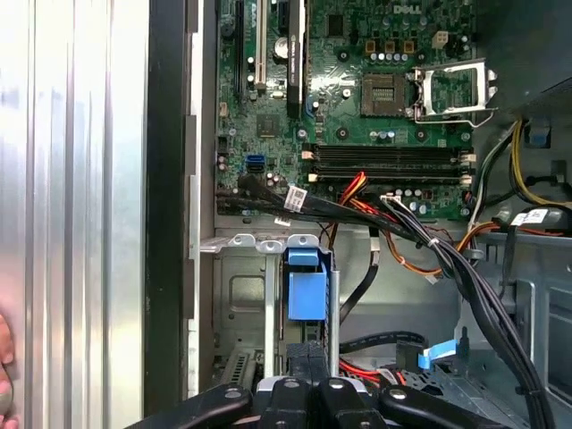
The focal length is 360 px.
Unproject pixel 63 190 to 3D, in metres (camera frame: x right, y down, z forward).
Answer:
(-0.224, -0.028, 0.356)

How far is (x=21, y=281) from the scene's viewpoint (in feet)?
1.169

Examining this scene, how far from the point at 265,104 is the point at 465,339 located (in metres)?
0.274

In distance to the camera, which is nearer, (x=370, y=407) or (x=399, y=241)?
(x=370, y=407)

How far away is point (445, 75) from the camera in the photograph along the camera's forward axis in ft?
1.105

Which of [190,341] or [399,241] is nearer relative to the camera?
[190,341]

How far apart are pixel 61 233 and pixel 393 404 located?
14.26 inches

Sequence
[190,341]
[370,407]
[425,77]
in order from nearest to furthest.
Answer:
[370,407] < [190,341] < [425,77]

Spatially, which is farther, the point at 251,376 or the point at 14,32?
the point at 14,32

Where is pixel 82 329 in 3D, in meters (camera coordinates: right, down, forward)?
(-0.205, 0.113, 0.357)

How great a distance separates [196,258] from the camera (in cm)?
18.8

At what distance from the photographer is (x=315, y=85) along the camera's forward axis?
33.9 cm

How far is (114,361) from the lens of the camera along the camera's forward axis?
14.05 inches

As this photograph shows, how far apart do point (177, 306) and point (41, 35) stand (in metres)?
0.346

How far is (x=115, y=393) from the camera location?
14.05 inches

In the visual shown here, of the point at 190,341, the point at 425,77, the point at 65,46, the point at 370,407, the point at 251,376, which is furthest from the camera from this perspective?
the point at 65,46

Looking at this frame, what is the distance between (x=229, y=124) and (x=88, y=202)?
0.535 ft

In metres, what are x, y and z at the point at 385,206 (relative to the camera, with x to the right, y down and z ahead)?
(0.082, -0.010, 0.289)

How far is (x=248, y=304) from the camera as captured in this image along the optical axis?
351mm

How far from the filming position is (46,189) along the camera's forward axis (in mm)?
355

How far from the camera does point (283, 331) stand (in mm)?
202

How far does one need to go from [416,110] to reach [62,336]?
0.417 meters

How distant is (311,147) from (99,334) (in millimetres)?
282
